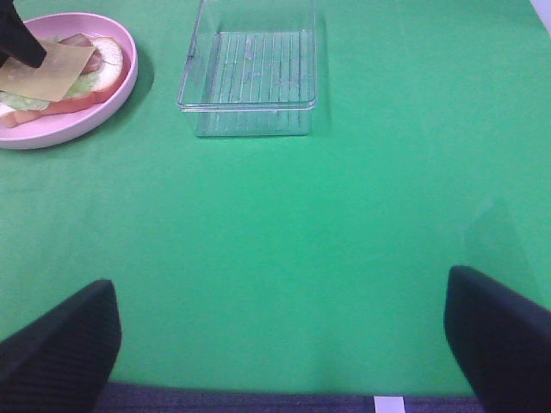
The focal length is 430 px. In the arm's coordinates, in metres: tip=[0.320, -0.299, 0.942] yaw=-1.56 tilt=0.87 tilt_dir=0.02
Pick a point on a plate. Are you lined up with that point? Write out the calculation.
Plate: pixel (52, 138)
Spot straight below the gripper: (273, 379)
Error right in the picture ≈ -0.217 m
Error up in the picture ≈ 0.222 m
Picture right, in the arm's axes = (cos(yaw), sin(yaw)) = (cos(-1.56), sin(-1.56)) = (0.011, -1.000)
Picture up, in the arm's axes = (-sin(yaw), cos(yaw)) = (1.000, 0.011)
Move = error right × picture right + error up × picture up = -0.217 × (0.011, -1.000) + 0.222 × (1.000, 0.011) = (0.220, 0.219) m
Target = tip + move = (0.320, -0.299) + (0.220, 0.219) = (0.540, -0.080) m
Length of the move = √(0.220² + 0.219²) = 0.310 m
Lined up (within 0.02 m)? 0.310 ≥ 0.02, so no
